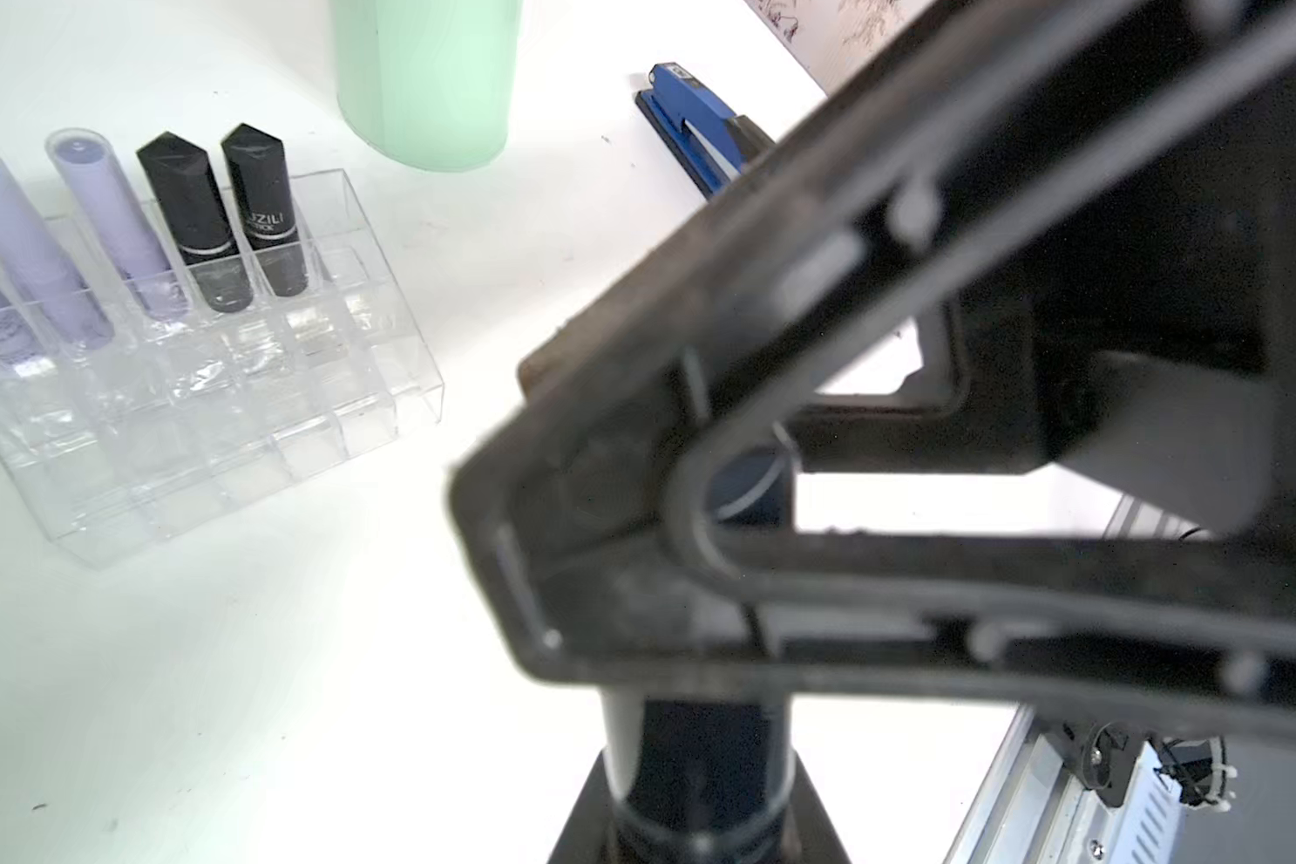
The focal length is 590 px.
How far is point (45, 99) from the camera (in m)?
0.306
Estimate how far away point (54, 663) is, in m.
0.221
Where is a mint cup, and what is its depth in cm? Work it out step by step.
Location: (425, 43)
Endpoints: (333, 48), (517, 48)
Size in the image = 517 − 333 = 184 px
True size ≈ 10.2 cm
Depth = focal length × true size ÷ size in the image = 590 × 10.2 ÷ 184 = 32.7 cm
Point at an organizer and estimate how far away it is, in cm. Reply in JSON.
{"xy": [237, 431], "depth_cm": 27.5}
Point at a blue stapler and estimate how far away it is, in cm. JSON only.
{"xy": [691, 122], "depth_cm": 47.2}
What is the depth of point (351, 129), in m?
0.374
